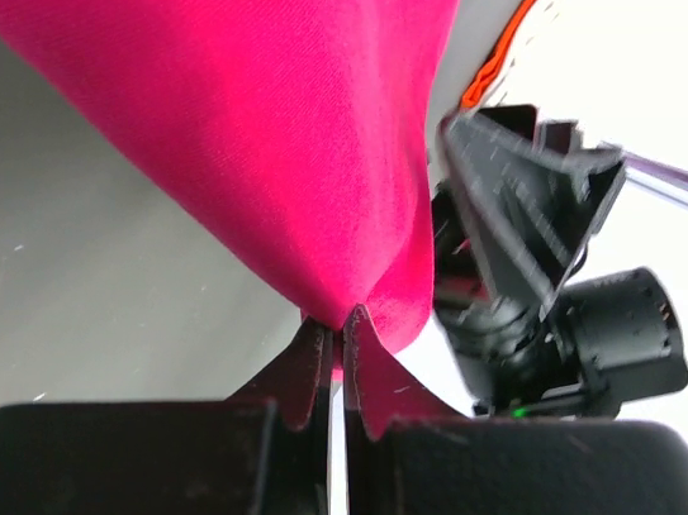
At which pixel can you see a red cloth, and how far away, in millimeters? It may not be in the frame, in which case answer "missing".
(254,111), 106 mm
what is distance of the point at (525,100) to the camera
522 mm
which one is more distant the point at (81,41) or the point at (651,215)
The point at (651,215)
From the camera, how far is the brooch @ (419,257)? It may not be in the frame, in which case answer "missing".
missing
